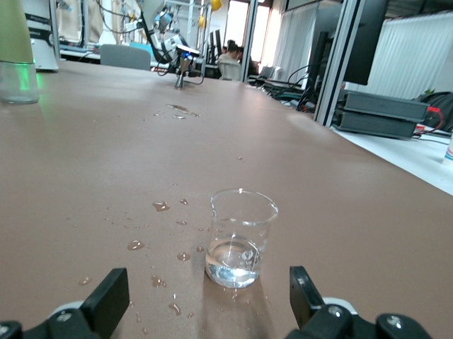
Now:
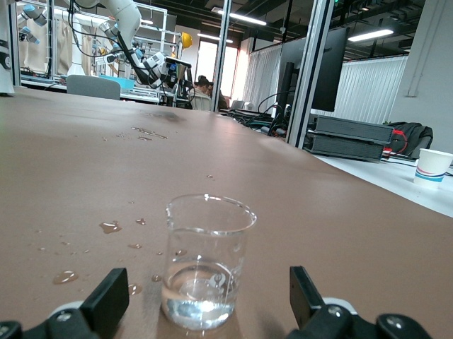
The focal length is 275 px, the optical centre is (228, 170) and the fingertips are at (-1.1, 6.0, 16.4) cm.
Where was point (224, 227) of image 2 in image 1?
[252, 217]
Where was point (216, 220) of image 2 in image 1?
[246, 211]
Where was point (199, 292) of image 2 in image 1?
[233, 261]
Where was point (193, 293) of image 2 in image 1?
[227, 262]
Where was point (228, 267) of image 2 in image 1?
[255, 244]
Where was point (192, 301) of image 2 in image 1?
[227, 267]
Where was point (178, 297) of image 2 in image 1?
[217, 264]
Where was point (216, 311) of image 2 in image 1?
[245, 276]
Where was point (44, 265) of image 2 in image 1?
[119, 235]
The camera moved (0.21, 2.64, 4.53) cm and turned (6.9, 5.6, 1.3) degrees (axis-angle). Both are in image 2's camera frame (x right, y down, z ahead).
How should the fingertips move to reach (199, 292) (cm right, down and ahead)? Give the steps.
In image 1: (233, 261)
Lens distortion: small
Corrected for the turn = (233, 261) rotated by (-6.9, -5.6, -1.3) degrees = (208, 300)
Shift in x = 208 - 199 = 9 px, too small to triangulate
Depth by eye: about 15.1 cm
Right of the camera = (x - centre x) * depth / focal length = (199 - 228) * 15.1 / 275 = -1.6 cm
Down from the camera = (y - centre y) * depth / focal length = (292 - 170) * 15.1 / 275 = 6.7 cm
Offset = (right, down, depth) - fingertips = (-1.6, 6.7, 15.1) - (-1.1, 6.0, 16.4) = (-0.5, 0.7, -1.3) cm
If I closed now, would that point be between the fingertips? yes
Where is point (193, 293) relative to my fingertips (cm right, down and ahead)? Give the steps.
In image 1: (227, 262)
Lens distortion: small
Corrected for the turn = (227, 262) rotated by (-6.9, -5.6, -1.3) degrees = (202, 301)
Shift in x = 202 - 193 = 9 px, too small to triangulate
Depth by eye: about 15.0 cm
Right of the camera = (x - centre x) * depth / focal length = (193 - 228) * 15.0 / 275 = -1.9 cm
Down from the camera = (y - centre y) * depth / focal length = (293 - 170) * 15.0 / 275 = 6.7 cm
Offset = (right, down, depth) - fingertips = (-1.9, 6.7, 15.0) - (-1.1, 6.0, 16.4) = (-0.8, 0.7, -1.4) cm
If I closed now, would that point be between the fingertips? yes
